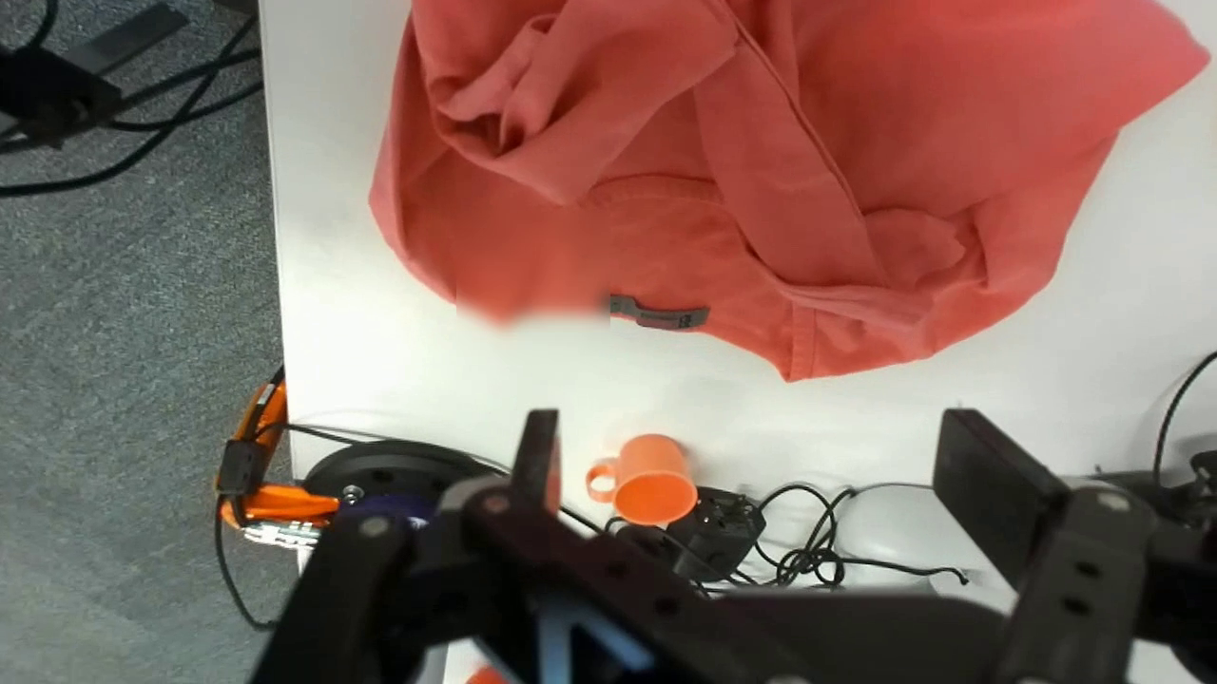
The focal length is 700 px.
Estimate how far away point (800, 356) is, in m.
0.438
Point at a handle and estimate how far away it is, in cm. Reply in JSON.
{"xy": [592, 477], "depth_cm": 51.5}
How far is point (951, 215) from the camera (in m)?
0.368
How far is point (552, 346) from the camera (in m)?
0.449
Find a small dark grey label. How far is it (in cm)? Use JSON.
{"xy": [662, 314], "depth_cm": 41.7}
